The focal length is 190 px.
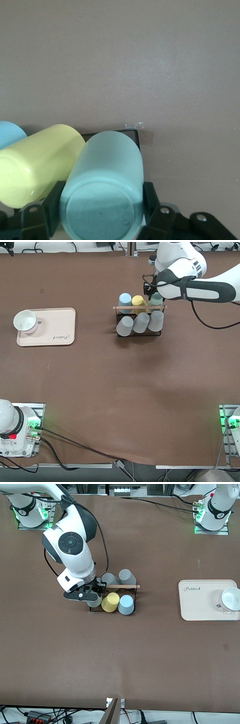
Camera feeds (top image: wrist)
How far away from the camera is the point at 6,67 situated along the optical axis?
1.057 ft

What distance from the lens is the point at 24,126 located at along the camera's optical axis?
32.9cm

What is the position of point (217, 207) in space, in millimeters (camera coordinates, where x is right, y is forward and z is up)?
(167, 329, -150)

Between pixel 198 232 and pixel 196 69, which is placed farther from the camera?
pixel 196 69

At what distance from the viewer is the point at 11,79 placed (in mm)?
324

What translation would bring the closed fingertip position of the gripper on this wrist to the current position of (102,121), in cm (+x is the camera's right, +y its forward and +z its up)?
(-1.7, 16.1, 5.7)

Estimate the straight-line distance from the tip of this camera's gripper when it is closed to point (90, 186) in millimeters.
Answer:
48

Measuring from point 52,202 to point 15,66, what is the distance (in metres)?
0.278

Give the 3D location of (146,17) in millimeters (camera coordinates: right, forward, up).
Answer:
(42, 307, 164)

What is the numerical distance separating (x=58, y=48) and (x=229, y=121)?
306 millimetres

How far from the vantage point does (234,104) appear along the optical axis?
0.314 metres

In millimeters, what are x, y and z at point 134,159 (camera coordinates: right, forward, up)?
(12, 162, -33)

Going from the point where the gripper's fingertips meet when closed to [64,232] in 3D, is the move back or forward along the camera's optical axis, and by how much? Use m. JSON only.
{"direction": "forward", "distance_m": 0.076}

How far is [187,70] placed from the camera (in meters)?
0.312

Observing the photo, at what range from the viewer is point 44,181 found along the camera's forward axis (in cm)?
17.6

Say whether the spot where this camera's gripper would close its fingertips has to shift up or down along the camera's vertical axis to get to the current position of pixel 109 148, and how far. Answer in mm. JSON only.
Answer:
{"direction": "up", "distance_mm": 37}

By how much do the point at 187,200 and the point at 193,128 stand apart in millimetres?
124

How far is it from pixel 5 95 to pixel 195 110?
319 millimetres

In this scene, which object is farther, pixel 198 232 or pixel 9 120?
pixel 9 120

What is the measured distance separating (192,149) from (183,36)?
0.604ft

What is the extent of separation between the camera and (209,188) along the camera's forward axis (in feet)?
1.073

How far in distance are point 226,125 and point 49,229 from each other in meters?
0.301

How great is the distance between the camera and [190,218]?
0.344 ft

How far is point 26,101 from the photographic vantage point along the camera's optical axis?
32.6 cm
